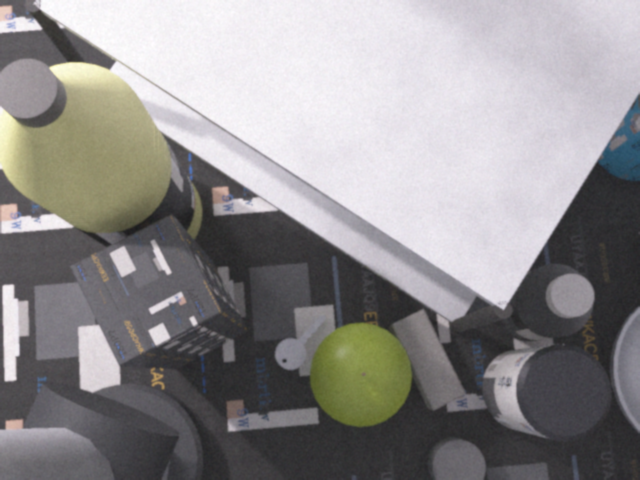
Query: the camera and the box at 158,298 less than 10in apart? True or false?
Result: false
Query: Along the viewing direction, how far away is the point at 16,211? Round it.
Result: 28in
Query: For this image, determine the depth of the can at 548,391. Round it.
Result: 22in
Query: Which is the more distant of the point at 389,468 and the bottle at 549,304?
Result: the point at 389,468
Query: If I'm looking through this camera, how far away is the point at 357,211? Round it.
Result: 21in
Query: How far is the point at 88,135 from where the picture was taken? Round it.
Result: 17in
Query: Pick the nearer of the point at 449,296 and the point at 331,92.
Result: the point at 331,92
